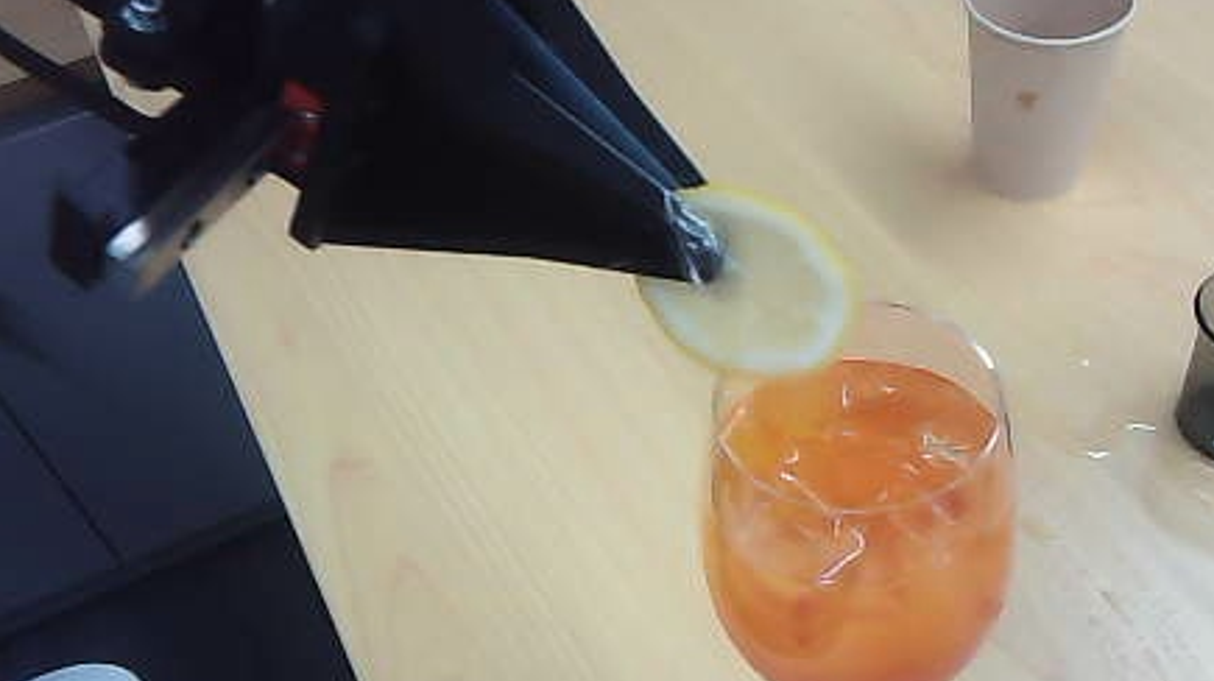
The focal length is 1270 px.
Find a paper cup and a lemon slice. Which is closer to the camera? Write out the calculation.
Paper cup: pixel (1047, 12), depth ~ 60.3 cm
Lemon slice: pixel (774, 313), depth ~ 26.5 cm
Compare the depths: 26.5 < 60.3
Closer to the camera: lemon slice
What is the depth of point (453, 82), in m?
0.232
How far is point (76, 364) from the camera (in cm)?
129.0
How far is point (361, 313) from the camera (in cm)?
61.1
